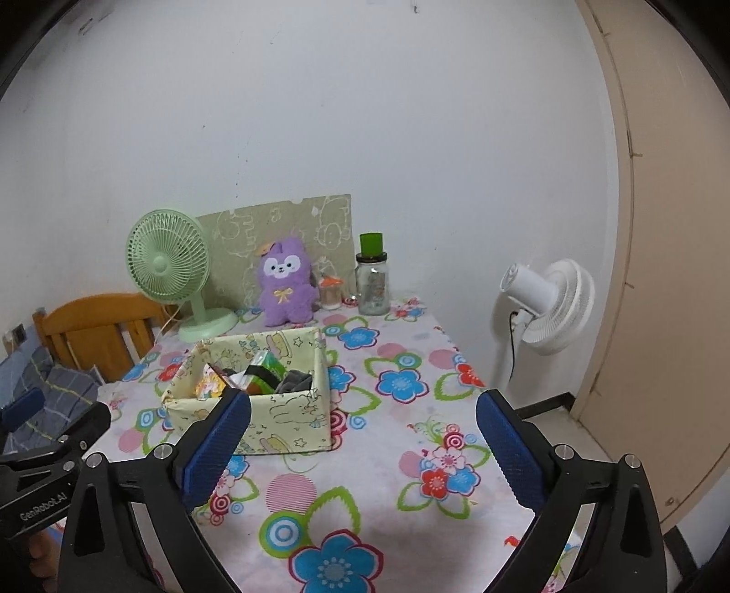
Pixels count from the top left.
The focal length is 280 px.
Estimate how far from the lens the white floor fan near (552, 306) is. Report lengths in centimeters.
Its depth is about 63.6cm.

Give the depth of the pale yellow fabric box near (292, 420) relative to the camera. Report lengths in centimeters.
28.0cm.

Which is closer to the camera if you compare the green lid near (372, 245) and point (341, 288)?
Closer: the green lid near (372, 245)

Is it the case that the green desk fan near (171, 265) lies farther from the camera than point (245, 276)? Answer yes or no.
No.

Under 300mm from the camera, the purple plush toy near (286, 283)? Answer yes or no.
No.

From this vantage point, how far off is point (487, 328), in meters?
Somewhere near 0.886m.

